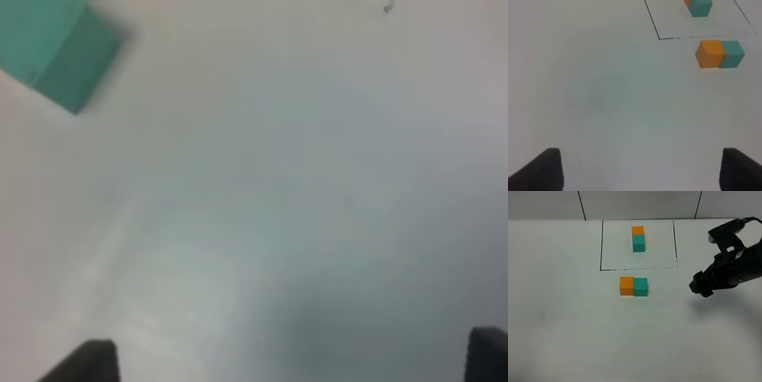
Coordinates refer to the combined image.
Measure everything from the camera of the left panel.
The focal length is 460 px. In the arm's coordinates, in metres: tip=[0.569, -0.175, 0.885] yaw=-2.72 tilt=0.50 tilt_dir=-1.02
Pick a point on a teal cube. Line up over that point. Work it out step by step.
Teal cube: pixel (48, 45)
Spot straight below the gripper: (286, 312)
Error right in the image ≈ -0.112 m
Error up in the image ≈ 0.127 m
Image right, in the arm's axes = (cos(yaw), sin(yaw)) = (cos(-2.72), sin(-2.72)) = (-0.912, -0.409)
Image up, in the arm's axes = (-sin(yaw), cos(yaw)) = (0.409, -0.912)
Move = error right * image right + error up * image up = -0.112 * (-0.912, -0.409) + 0.127 * (0.409, -0.912) = (0.154, -0.070) m
Target = tip + move = (0.569, -0.175) + (0.154, -0.070) = (0.723, -0.245) m
Length of the move = sqrt(0.154^2 + (-0.070)^2) = 0.169 m
Lined up before moving (within 0.02 m)? 0.169 >= 0.02, so no
